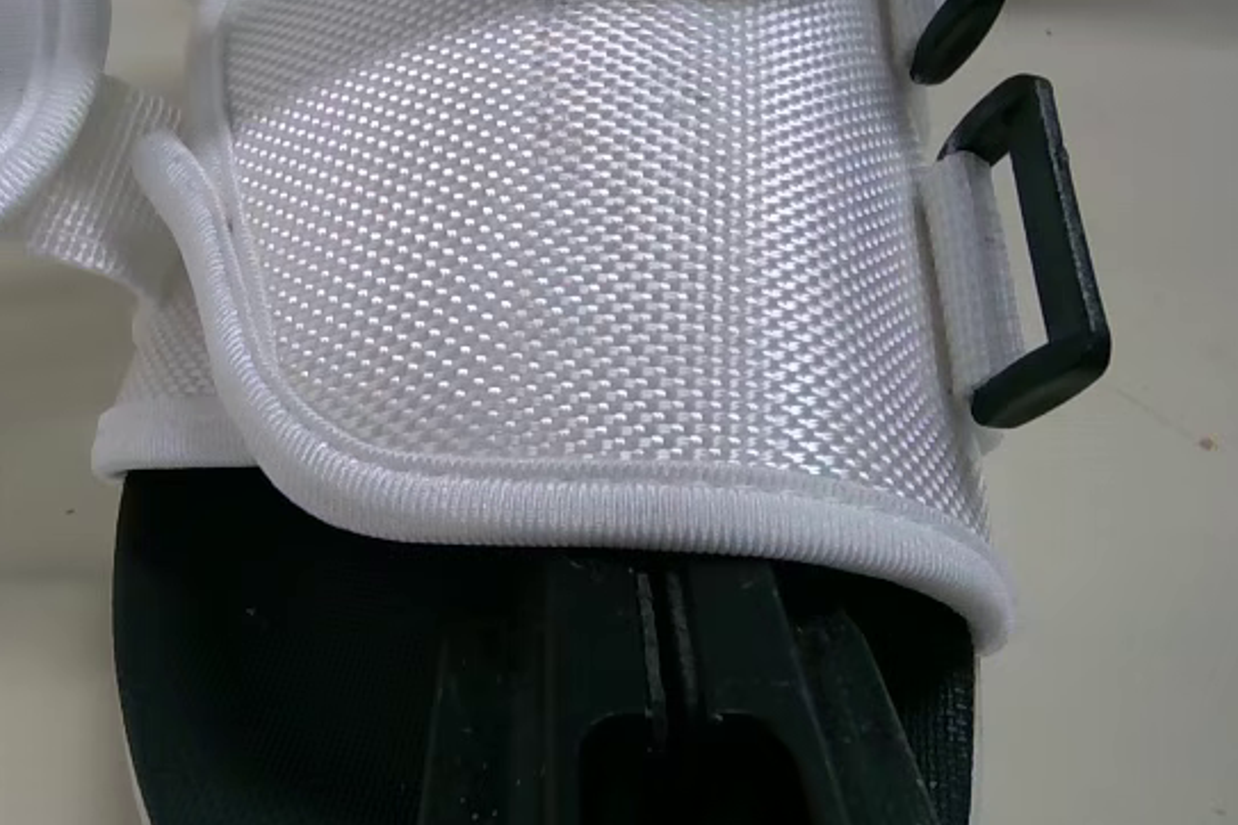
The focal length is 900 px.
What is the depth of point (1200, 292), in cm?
14.2
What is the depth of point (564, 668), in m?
0.062
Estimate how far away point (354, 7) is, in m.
0.100
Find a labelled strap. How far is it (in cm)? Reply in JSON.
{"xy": [90, 219], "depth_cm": 11.3}
